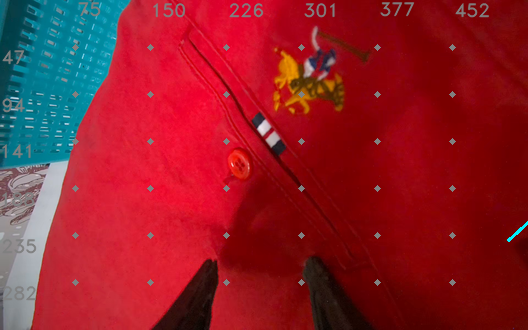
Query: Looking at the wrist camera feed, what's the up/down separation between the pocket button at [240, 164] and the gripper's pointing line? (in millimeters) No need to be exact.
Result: 43 up
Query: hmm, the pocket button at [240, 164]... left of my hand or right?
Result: left
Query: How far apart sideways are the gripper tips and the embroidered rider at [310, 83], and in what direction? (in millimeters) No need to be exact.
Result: 22 to the right
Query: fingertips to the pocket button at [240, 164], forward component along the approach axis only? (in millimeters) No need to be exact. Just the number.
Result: 26
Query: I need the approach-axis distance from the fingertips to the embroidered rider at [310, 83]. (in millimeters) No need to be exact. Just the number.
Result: 26
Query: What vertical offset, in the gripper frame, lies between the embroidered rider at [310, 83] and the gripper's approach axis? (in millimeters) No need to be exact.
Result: 80 up
